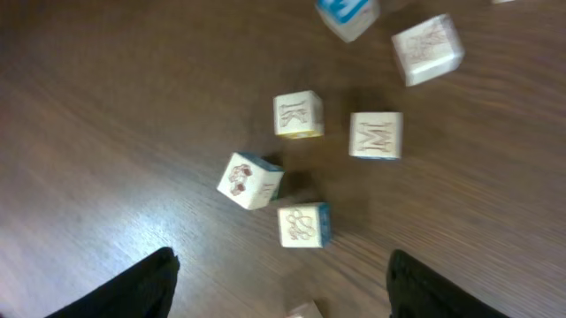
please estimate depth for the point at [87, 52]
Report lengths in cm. 36.3 cm
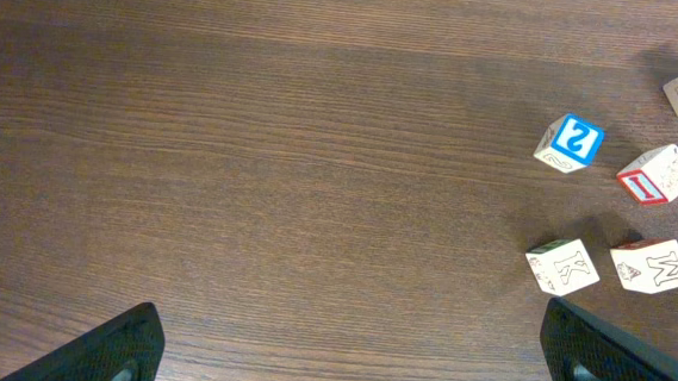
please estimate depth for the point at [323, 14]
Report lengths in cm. 33.5 cm
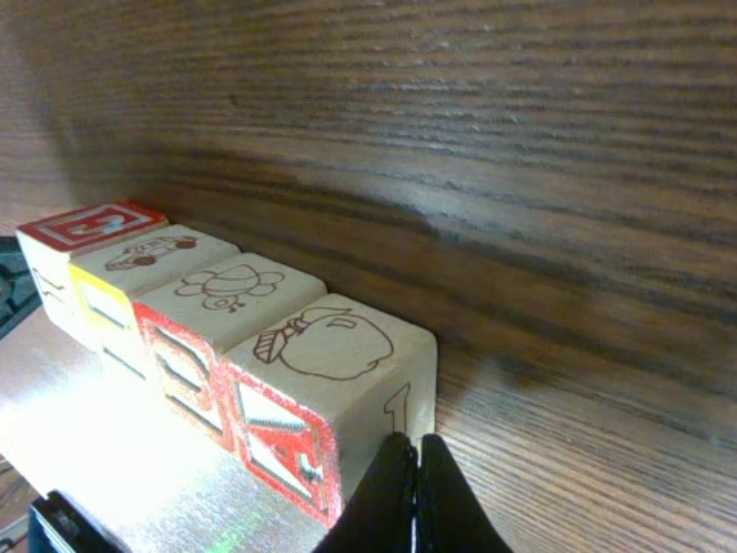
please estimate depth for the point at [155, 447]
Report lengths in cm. 24.7 cm
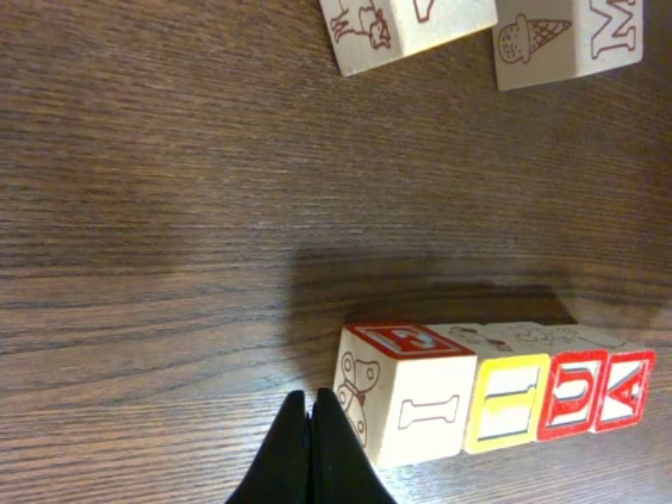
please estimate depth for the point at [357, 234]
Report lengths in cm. 14.0 cm
